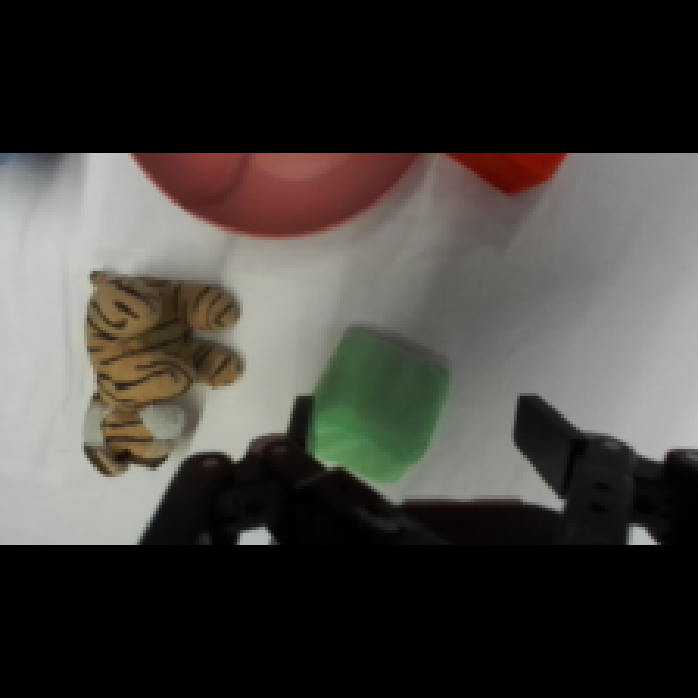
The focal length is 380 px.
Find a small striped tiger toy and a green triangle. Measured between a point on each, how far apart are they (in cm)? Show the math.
Small striped tiger toy: at (148, 366), depth ≈ 21.9 cm
Green triangle: at (378, 403), depth ≈ 22.6 cm
Offset in the image plane ≈ 13.6 cm
Depth offset = 22.6 - 21.9 = 0.7 cm
Distance = sqrt(offset in the image plane^2 + depth offset^2) = sqrt(13.6^2 + 0.7^2) = 13.6 cm
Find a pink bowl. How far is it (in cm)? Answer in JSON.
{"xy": [272, 188], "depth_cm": 23.7}
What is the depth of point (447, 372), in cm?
25.5
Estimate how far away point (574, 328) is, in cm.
24.9
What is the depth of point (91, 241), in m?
0.26
